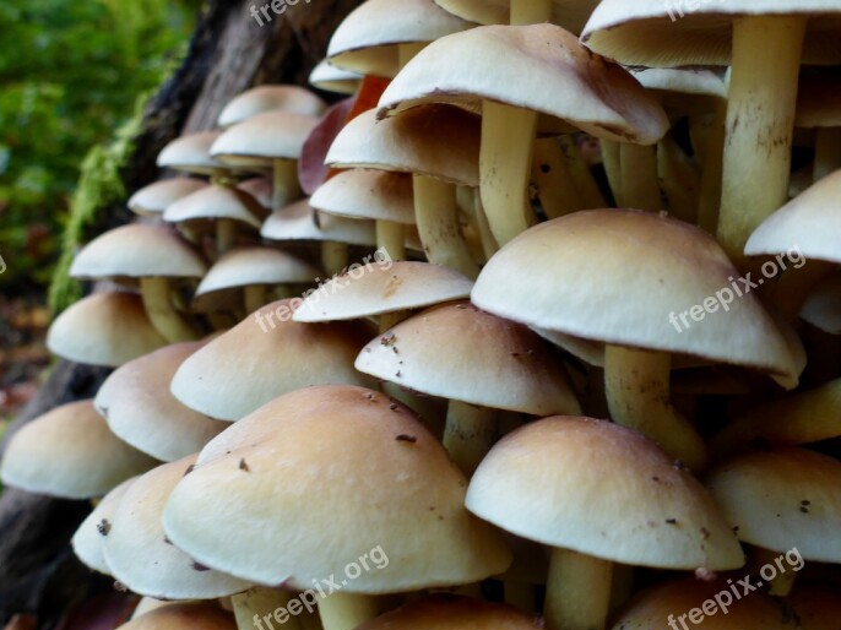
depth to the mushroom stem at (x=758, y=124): 206 millimetres
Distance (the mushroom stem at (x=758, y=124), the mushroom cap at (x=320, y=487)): 99 millimetres
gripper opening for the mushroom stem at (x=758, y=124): 12 millimetres
